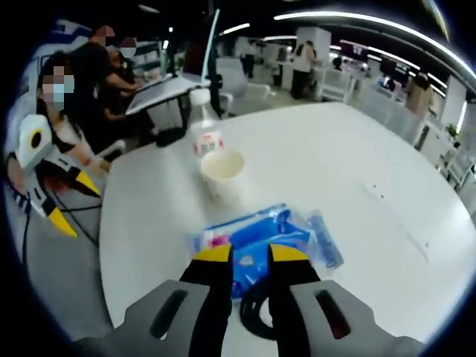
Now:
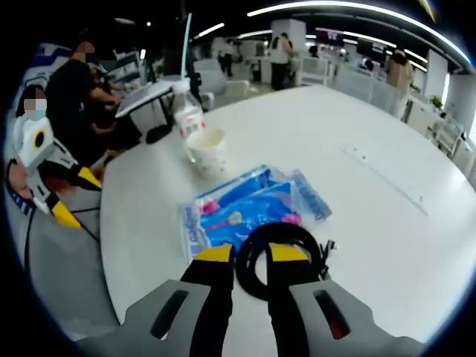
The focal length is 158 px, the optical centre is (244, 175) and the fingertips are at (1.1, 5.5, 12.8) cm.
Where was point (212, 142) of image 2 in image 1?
[230, 172]
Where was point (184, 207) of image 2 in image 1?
[192, 238]
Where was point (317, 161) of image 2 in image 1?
[337, 198]
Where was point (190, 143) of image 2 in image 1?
[205, 167]
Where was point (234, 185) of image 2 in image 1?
[250, 222]
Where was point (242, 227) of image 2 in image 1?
[253, 270]
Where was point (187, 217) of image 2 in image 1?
[194, 249]
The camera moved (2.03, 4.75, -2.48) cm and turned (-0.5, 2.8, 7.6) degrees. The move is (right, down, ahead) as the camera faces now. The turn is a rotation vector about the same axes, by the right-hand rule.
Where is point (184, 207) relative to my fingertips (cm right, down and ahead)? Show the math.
Same point in image 1: (192, 238)
Lens distortion: too large to triangulate
Estimated depth ~ 22.3 cm
Right of the camera ~ -9.2 cm
Down from the camera ~ 5.0 cm
Offset = (right, down, depth) - fingertips = (-9.2, 5.0, 22.3) - (1.1, 5.5, 12.8) = (-10.3, -0.5, 9.5) cm
Between the fingers? no
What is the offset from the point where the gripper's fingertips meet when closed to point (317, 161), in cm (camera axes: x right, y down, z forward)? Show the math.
Same point in image 1: (337, 198)
Lens distortion: too large to triangulate
Estimated depth ~ 30.5 cm
Right of the camera ~ 15.3 cm
Down from the camera ~ -2.8 cm
Offset = (right, down, depth) - fingertips = (15.3, -2.8, 30.5) - (1.1, 5.5, 12.8) = (14.2, -8.3, 17.7) cm
Between the fingers? no
